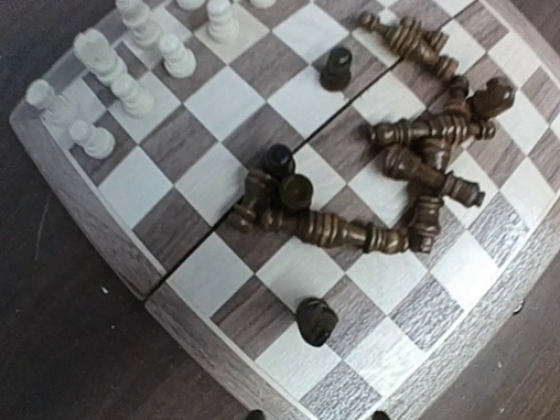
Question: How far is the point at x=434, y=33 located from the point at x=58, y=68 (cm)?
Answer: Approximately 21.3 cm

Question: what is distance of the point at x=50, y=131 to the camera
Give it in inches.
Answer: Approximately 7.1 in

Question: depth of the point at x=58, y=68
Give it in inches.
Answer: Approximately 7.3 in

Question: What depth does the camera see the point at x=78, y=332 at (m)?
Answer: Approximately 0.193 m

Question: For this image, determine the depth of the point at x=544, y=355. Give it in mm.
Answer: Approximately 189 mm

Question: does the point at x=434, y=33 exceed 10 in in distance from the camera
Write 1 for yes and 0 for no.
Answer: 0

